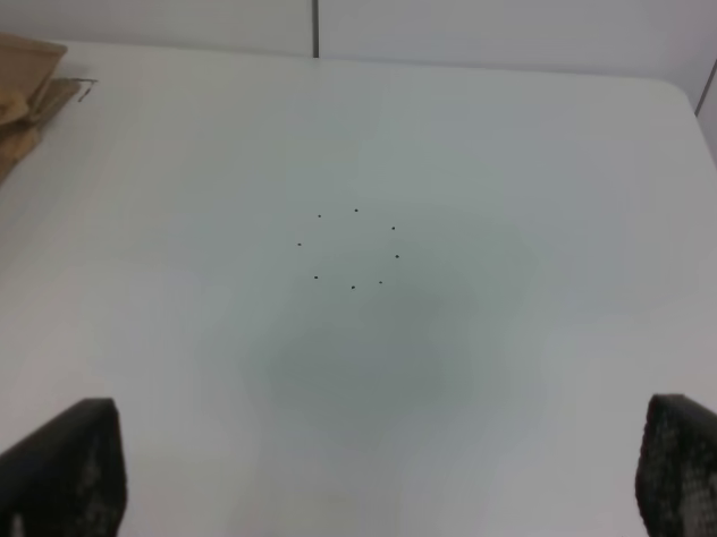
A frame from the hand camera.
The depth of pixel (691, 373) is 455mm.
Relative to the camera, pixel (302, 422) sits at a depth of 426mm.
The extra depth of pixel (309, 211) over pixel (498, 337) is 82mm.
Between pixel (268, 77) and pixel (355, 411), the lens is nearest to pixel (355, 411).
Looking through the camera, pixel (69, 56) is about 703mm away.
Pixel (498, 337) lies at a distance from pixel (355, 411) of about 114mm.
